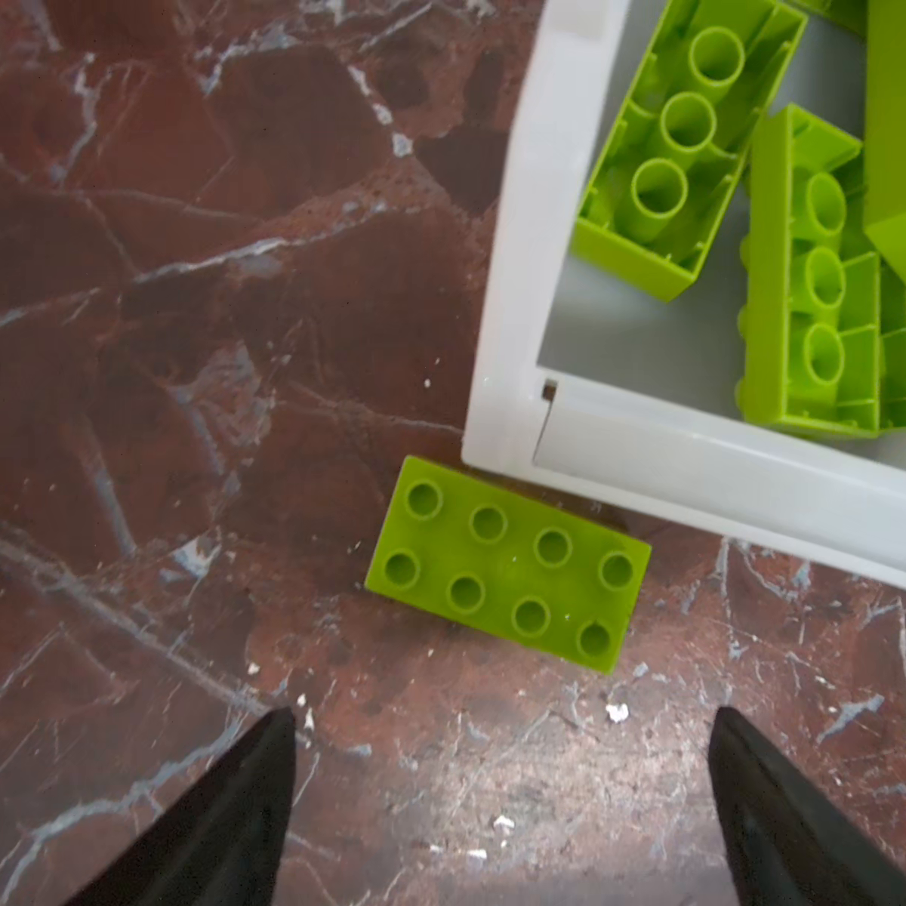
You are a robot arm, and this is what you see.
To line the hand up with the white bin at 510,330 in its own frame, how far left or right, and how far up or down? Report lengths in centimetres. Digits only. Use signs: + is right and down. [0.2, -6.7]
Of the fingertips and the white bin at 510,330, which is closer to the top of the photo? the white bin at 510,330
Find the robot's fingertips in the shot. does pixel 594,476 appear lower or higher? higher
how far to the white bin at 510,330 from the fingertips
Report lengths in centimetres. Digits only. 7.0
